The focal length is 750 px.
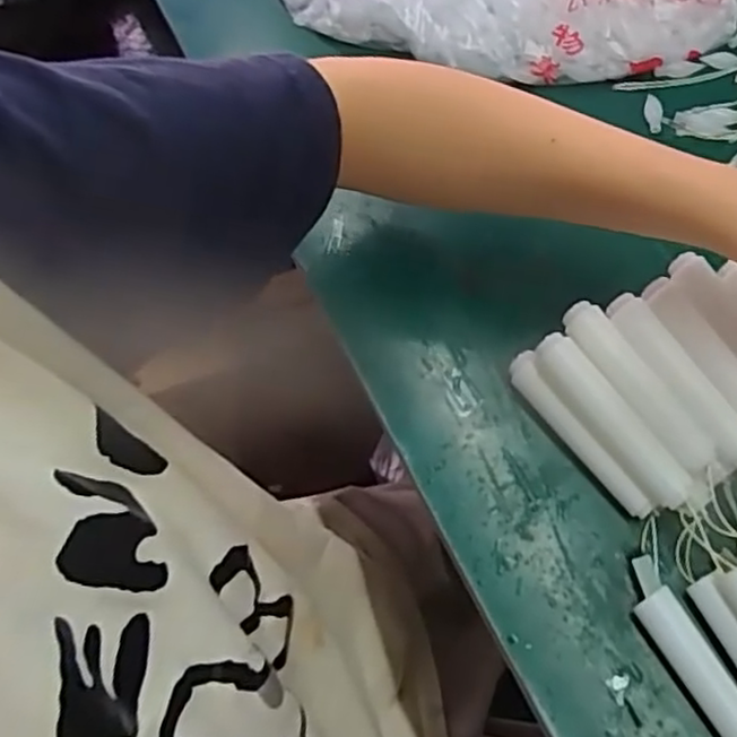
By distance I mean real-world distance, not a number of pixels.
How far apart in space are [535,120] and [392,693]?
1.263 ft

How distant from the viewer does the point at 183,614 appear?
29.9cm

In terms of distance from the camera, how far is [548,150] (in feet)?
0.958

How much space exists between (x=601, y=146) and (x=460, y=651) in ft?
1.428

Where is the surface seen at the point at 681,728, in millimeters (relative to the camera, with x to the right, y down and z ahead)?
(122, 137, 293)

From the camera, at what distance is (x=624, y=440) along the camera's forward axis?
31.8 cm

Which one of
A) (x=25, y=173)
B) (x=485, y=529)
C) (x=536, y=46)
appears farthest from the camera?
(x=536, y=46)

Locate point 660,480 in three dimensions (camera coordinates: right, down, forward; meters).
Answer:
(0.124, 0.047, 0.308)

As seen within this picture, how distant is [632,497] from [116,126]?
0.249 meters

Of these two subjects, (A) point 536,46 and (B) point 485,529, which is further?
(A) point 536,46

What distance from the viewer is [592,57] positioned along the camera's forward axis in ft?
1.443

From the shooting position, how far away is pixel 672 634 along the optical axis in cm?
29.7

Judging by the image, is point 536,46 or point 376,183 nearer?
point 376,183

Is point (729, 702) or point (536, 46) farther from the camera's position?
point (536, 46)

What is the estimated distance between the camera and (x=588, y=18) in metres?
0.433

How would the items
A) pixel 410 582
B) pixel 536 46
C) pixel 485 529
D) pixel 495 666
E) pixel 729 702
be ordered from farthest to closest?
pixel 495 666 → pixel 410 582 → pixel 536 46 → pixel 485 529 → pixel 729 702

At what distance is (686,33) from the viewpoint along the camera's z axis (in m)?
0.435

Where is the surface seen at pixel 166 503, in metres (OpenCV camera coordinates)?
(-0.073, 0.048, 0.306)

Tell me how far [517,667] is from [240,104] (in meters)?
0.249

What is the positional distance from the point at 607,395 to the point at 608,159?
104 millimetres

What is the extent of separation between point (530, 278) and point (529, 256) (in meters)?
0.013

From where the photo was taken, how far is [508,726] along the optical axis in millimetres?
604

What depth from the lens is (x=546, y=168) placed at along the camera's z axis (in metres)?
0.294
